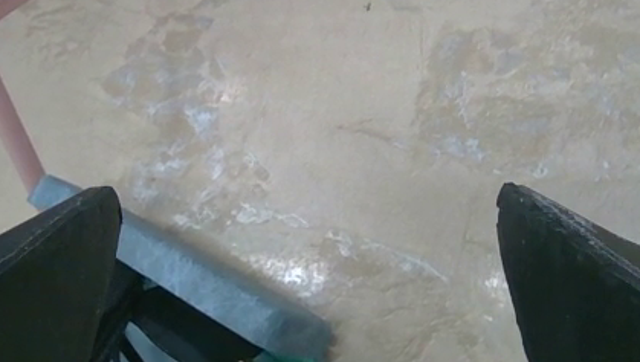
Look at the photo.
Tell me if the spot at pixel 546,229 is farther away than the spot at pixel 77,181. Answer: Nope
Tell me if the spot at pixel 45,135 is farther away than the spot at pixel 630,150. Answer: Yep
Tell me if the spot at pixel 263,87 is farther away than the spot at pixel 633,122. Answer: Yep
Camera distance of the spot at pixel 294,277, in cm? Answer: 36.1
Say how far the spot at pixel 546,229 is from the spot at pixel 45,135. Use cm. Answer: 41.4
